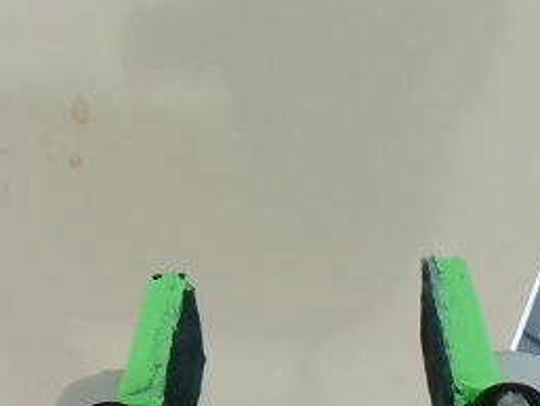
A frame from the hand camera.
<question>is the spot at pixel (59, 74) more distant from the lens than the spot at pixel (209, 320)
Return JSON.</question>
<answer>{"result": false}</answer>
<question>Tell me if the spot at pixel (122, 396) is nearer to the camera than 90 mm. Return JSON.</question>
<answer>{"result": false}</answer>
<question>Can you tell how far the spot at pixel (179, 337) is from the camera in mm? Return JSON.</question>
<answer>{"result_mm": 129}</answer>
<question>What's the distance from my viewpoint to the spot at pixel (82, 127) in mm? Return JSON.</question>
<answer>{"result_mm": 309}</answer>
<question>How far from the camera would you say the spot at pixel (513, 68) is in mm? Return JSON.</question>
<answer>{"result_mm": 312}</answer>
<question>Checking: how far is the spot at pixel (139, 200) from my camera right now in mm? Return JSON.</question>
<answer>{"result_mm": 327}</answer>
